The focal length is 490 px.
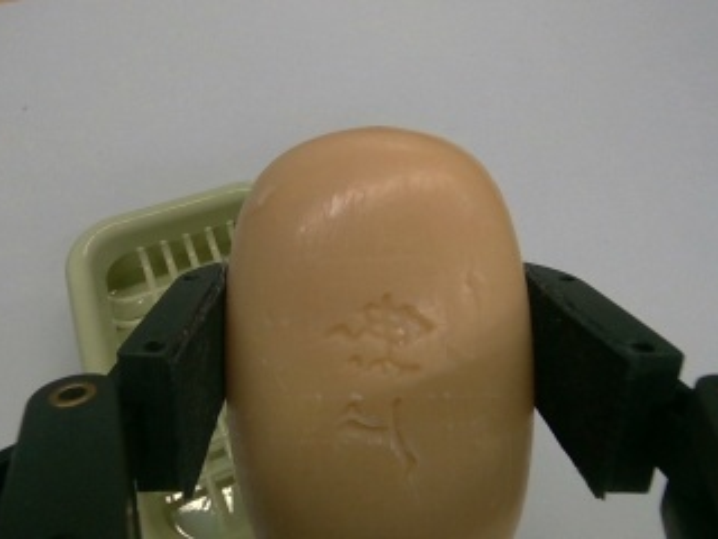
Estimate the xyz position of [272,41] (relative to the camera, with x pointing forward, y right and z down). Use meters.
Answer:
(0.275, -0.050, -0.131)

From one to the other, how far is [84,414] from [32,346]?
0.474ft

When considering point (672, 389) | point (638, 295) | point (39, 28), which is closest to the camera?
point (672, 389)

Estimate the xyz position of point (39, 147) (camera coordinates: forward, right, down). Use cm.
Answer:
(21.7, -15.2, -5.8)

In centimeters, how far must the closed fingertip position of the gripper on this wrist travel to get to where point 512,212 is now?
14.7

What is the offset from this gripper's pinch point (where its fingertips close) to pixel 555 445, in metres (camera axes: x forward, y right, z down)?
(0.072, 0.071, 0.059)

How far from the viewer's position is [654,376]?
69mm

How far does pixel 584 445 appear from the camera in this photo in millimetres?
77

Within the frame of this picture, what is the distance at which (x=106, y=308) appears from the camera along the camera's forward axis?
0.159 meters

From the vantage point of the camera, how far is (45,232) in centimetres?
19.7

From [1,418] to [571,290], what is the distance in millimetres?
184

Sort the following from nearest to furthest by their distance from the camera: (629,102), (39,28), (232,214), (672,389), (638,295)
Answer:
(672,389) → (232,214) → (638,295) → (39,28) → (629,102)

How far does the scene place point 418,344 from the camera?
7.6 cm

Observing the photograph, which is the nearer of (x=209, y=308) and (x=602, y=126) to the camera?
(x=209, y=308)

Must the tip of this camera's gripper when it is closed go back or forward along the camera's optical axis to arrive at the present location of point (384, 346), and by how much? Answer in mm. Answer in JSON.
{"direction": "back", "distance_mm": 38}

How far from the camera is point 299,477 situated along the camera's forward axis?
76 mm

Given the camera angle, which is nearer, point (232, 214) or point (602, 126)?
point (232, 214)

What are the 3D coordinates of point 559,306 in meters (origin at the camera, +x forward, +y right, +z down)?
(0.083, 0.033, 0.006)

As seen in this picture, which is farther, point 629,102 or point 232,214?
point 629,102

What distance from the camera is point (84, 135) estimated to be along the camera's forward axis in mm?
224

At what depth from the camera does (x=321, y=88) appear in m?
0.262

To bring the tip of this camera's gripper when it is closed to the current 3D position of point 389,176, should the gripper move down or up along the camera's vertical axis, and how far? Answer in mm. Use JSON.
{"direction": "up", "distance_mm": 21}

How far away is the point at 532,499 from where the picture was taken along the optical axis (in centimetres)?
17.6

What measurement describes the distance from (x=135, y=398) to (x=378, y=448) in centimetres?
3.6

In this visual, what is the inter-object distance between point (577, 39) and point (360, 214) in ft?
1.002

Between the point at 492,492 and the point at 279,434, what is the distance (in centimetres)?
3.5

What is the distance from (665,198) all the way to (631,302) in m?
0.069
